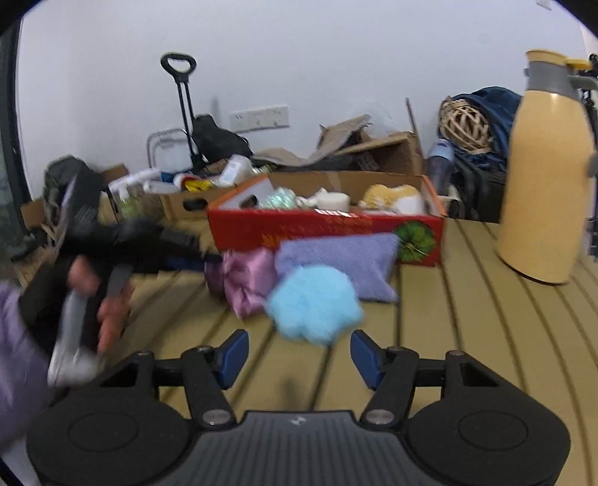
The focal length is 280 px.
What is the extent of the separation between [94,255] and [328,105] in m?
0.982

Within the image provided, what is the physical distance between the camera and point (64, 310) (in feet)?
0.516

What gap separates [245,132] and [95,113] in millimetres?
1030

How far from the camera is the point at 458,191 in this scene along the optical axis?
1.731 ft

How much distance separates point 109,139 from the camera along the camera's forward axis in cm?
118.2

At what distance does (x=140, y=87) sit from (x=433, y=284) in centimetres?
150.7

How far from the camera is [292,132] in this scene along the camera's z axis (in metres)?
1.005

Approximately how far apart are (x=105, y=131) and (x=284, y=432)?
5.830 feet

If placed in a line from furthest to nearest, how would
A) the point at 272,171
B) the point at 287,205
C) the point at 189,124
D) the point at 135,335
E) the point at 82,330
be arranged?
the point at 189,124 → the point at 272,171 → the point at 287,205 → the point at 135,335 → the point at 82,330

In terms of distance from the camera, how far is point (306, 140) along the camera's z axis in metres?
1.007

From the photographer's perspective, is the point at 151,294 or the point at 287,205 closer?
the point at 151,294

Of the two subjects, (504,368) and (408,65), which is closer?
(504,368)

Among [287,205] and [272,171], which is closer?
[287,205]

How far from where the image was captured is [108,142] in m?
1.194

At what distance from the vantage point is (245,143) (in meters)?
0.918

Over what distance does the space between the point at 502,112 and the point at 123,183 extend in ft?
3.541

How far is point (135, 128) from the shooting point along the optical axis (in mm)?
1125

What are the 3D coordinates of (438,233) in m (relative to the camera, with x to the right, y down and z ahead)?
(0.165, -0.043, 0.301)

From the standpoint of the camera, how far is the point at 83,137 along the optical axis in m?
1.200

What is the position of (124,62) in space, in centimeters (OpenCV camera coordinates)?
(-92.0, -108.6, 92.8)

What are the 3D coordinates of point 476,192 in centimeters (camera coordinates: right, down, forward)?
(34.1, -15.0, 44.4)

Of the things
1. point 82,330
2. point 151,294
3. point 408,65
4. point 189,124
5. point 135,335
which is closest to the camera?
point 82,330

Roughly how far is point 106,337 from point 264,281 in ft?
0.538
